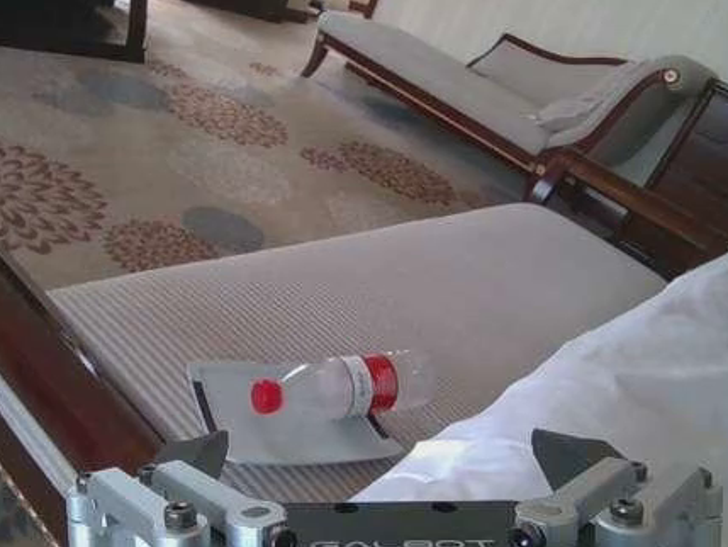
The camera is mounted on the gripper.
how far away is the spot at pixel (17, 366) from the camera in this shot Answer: 43 centimeters
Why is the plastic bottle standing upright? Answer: It isn't; it's lying on its side.
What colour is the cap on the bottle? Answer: Red.
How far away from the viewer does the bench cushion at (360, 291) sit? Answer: 97 centimeters
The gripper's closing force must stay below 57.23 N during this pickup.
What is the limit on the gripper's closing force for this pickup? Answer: The closing force must stay below 57.23 N.
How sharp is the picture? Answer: The picture is a little soft and grainy, but the main objects are still easy to make out.
